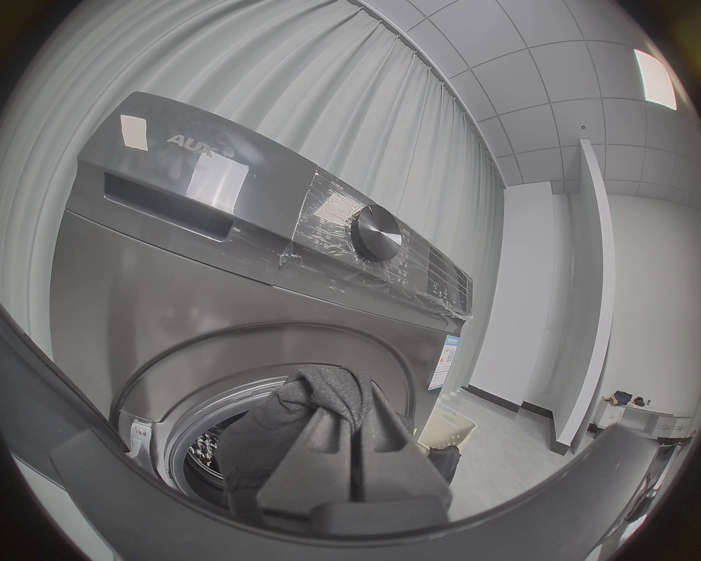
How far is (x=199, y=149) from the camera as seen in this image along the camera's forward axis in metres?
0.10

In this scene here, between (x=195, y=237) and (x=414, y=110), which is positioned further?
(x=414, y=110)

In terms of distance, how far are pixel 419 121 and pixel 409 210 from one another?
2.463 ft

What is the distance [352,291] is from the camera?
0.633 ft

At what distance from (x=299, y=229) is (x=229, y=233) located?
5.6 cm

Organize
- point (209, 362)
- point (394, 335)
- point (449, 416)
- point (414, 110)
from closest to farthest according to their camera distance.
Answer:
point (209, 362) < point (394, 335) < point (449, 416) < point (414, 110)

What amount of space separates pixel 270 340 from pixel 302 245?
92mm

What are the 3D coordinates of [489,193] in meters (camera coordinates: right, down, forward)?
(1.681, -1.046, 1.842)

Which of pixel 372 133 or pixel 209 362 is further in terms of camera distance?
pixel 372 133

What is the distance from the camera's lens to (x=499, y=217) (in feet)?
6.82

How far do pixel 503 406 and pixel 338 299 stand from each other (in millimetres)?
2661

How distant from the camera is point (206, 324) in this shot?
0.418 ft

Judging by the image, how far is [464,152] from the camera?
4.695 ft

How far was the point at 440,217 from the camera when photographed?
1182 mm

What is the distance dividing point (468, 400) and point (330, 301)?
2.37 meters

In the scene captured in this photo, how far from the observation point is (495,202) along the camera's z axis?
1966mm

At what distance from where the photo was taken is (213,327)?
0.13 meters

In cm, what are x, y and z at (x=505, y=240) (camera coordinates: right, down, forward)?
(213.5, -54.5, 213.6)

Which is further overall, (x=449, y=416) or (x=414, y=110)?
(x=414, y=110)

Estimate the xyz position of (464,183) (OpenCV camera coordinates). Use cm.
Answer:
(100.1, -84.6, 140.4)

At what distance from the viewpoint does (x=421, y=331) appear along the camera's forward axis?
0.27 metres

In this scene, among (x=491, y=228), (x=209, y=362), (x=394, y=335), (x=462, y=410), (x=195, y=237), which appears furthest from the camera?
(x=491, y=228)

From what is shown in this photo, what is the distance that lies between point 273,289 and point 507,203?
3.36 metres
